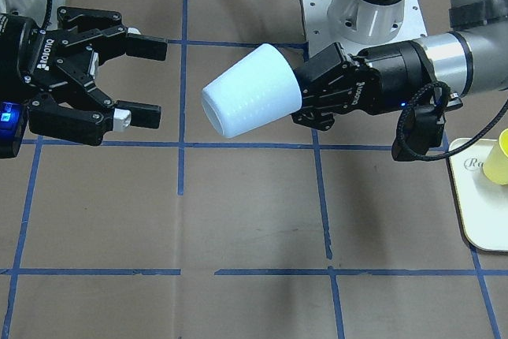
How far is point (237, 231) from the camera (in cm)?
89.2
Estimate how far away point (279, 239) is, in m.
0.884
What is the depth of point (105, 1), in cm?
114.2
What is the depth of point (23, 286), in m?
0.828
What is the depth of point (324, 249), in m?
0.882
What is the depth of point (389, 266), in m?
0.869
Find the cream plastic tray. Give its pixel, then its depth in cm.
(494, 217), 91.6 cm
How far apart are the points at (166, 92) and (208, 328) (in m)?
0.452
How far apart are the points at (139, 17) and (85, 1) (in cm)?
12.5
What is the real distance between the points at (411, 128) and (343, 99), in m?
0.090
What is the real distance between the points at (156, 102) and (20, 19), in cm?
55.6
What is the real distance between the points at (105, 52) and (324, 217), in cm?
51.5
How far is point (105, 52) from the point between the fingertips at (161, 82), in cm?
6.3
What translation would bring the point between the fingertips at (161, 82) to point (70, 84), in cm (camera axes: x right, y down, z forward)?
-7.2, 0.9, -3.7
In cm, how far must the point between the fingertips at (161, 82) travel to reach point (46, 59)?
10.0
